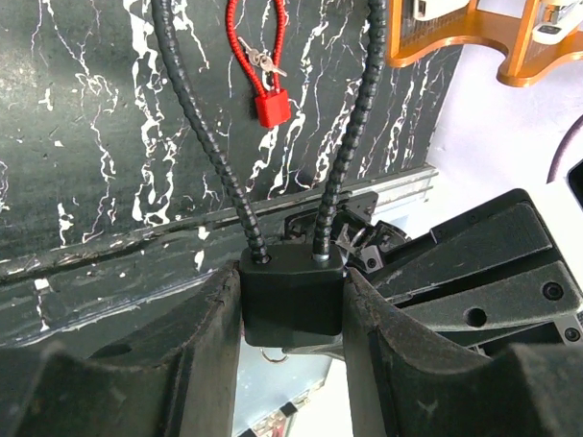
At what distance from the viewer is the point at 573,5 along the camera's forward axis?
0.400 metres

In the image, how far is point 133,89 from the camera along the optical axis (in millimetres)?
339

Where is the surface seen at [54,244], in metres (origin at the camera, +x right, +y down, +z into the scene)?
(-0.204, 0.022, 0.359)

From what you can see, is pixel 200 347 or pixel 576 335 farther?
pixel 576 335

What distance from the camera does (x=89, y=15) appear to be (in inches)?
11.47

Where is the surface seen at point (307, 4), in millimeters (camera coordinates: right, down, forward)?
(16, -213, 411)

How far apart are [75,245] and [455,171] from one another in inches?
25.71

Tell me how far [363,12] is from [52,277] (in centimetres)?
42.4

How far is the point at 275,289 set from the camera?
13.0cm

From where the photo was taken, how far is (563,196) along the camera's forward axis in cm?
19.1

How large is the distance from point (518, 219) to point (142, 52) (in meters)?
0.295

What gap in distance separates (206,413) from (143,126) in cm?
32.4

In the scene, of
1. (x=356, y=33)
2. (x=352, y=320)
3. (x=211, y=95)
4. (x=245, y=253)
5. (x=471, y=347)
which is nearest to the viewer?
(x=352, y=320)

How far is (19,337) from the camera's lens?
38.2 cm

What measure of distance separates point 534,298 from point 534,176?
587mm

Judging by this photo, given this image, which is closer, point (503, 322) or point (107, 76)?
point (503, 322)

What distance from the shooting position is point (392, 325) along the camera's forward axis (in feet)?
0.285

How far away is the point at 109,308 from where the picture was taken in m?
0.436

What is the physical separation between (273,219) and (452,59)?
0.394m

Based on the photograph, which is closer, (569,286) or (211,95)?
(569,286)

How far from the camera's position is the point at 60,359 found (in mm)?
38

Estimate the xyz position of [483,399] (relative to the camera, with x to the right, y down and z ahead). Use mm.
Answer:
(19, 18, 41)

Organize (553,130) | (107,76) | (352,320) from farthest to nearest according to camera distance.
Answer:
(553,130), (107,76), (352,320)
